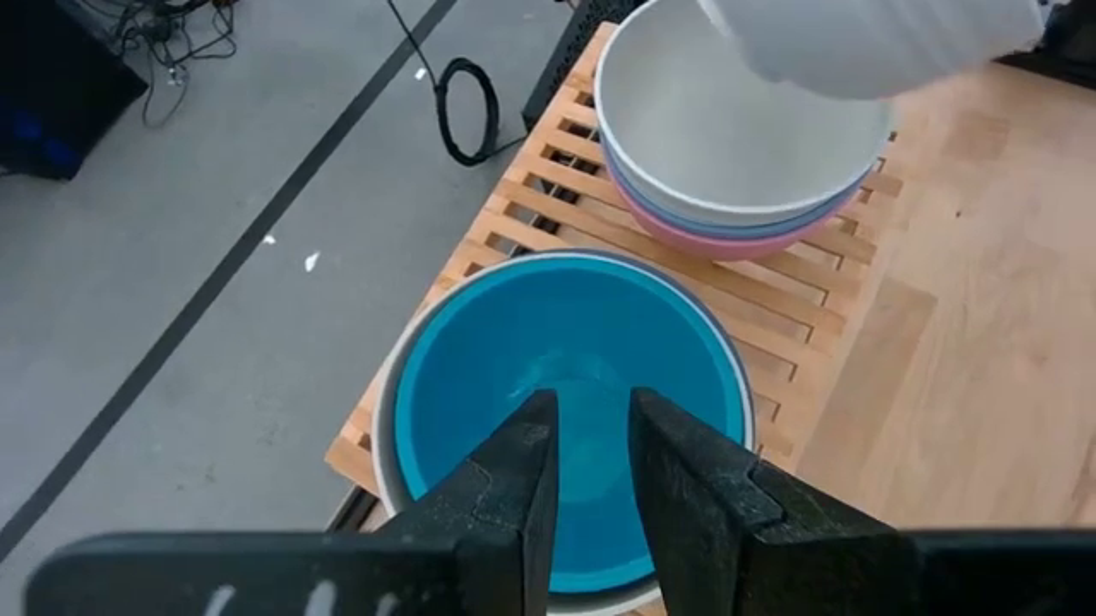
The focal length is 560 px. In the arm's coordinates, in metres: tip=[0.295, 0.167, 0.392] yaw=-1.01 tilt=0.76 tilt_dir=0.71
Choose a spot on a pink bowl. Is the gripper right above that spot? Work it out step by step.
Pink bowl: pixel (706, 247)
Spot straight below the gripper: (623, 489)
Offset right in the picture ≈ 0.050 m
Offset up in the picture ≈ 0.125 m
Picture right, in the arm's axes = (cos(yaw), sin(yaw)) = (cos(-1.01), sin(-1.01)) = (0.532, -0.847)
Picture up, in the arm's axes = (-sin(yaw), cos(yaw)) = (0.847, 0.532)
Move = offset right × picture right + offset up × picture up = 0.050 × (0.532, -0.847) + 0.125 × (0.847, 0.532) = (0.132, 0.024) m
New position = tip + move = (0.295, 0.167) + (0.132, 0.024) = (0.427, 0.191) m
Length of the move = √(0.132² + 0.024²) = 0.134 m
Lined up (within 0.02 m)? 0.134 ≥ 0.02, so no
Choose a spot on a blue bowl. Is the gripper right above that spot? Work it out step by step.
Blue bowl: pixel (572, 322)
Spot straight below the gripper: (623, 489)
Offset right in the picture ≈ -0.023 m
Offset up in the picture ≈ 0.086 m
Picture right, in the arm's axes = (cos(yaw), sin(yaw)) = (cos(-1.01), sin(-1.01)) = (0.532, -0.847)
Picture up, in the arm's axes = (-sin(yaw), cos(yaw)) = (0.847, 0.532)
Move = offset right × picture right + offset up × picture up = -0.023 × (0.532, -0.847) + 0.086 × (0.847, 0.532) = (0.061, 0.065) m
New position = tip + move = (0.295, 0.167) + (0.061, 0.065) = (0.356, 0.232) m
Length of the move = √(0.061² + 0.065²) = 0.089 m
Lined up (within 0.02 m)? 0.089 ≥ 0.02, so no
